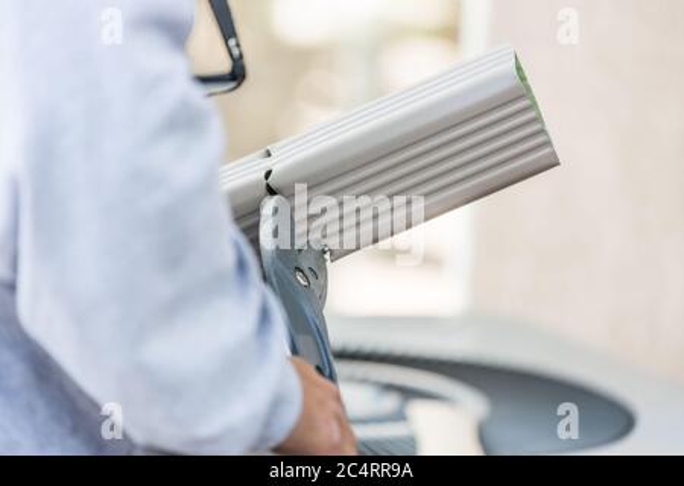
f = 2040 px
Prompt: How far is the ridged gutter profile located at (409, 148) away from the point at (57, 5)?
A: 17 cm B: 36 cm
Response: B

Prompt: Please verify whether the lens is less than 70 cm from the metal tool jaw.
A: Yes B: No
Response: B

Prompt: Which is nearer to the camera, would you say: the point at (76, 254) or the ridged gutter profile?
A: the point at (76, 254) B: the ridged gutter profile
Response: A

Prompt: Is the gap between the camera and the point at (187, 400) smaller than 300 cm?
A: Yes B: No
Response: A

